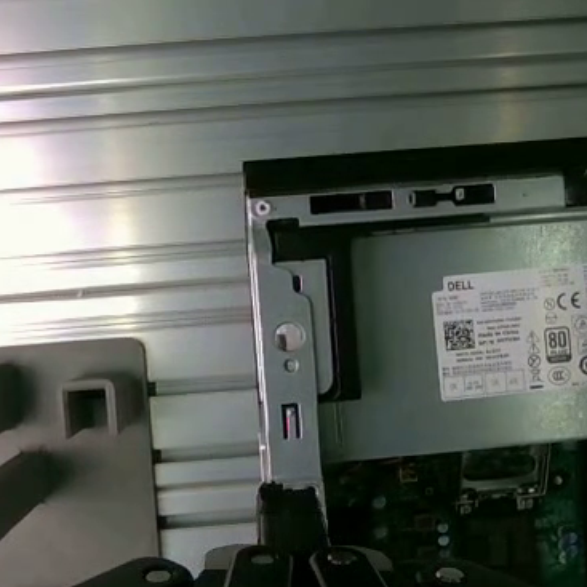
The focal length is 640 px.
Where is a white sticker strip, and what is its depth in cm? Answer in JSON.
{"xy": [563, 327], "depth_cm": 21.7}
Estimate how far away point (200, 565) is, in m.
0.373
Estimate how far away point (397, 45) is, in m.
0.370
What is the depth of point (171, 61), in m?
0.370
